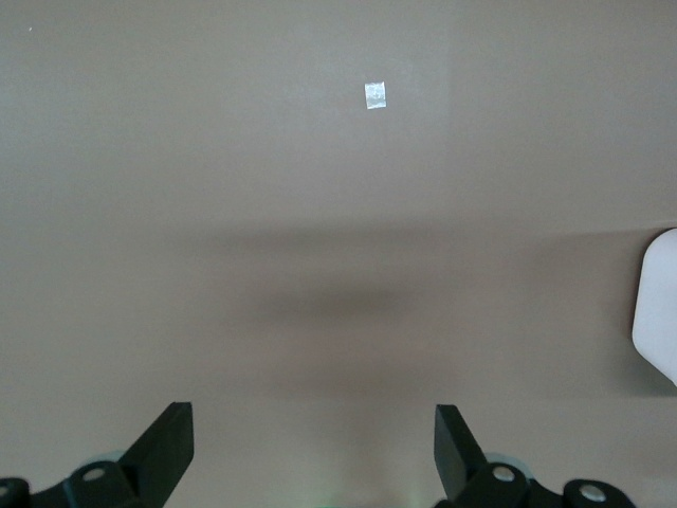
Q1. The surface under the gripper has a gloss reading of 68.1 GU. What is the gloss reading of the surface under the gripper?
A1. 68.1 GU

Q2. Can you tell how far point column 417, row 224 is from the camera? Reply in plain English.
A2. The photo places point column 417, row 224 at a depth of 20.8 in.

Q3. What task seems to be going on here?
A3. Unclear; the gripper is open and holding nothing.

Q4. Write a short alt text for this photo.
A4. Two black gripper fingers over a plain greyish-beige surface, with a white object partly in view at the right edge.

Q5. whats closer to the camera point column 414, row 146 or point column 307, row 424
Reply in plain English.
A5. When point column 414, row 146 and point column 307, row 424 are compared by distance to the camera, the closer is point column 414, row 146.

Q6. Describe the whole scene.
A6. A plain greyish-beige surface with soft shadows fills most of the view. Two black gripper fingers reach in from the bottom, and a white object with rounded corners is cut off by the right edge. A small, pale, shiny square sits on the surface near the top.

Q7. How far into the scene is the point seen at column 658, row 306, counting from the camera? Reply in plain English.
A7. The distance between the lens and the point seen at column 658, row 306 is 20.4 in.

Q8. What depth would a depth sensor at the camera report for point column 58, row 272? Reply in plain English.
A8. Along the camera's viewing axis, point column 58, row 272 is 21.8 in out.

